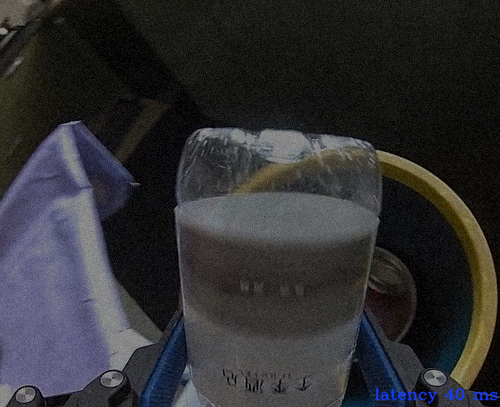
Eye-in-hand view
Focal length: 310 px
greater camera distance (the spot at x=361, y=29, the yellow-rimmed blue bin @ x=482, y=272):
the spot at x=361, y=29
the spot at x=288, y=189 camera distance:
3 inches
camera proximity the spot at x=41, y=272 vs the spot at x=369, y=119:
the spot at x=41, y=272
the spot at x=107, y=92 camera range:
66 inches
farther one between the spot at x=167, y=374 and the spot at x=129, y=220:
the spot at x=129, y=220
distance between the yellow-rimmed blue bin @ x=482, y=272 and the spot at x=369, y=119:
20 inches
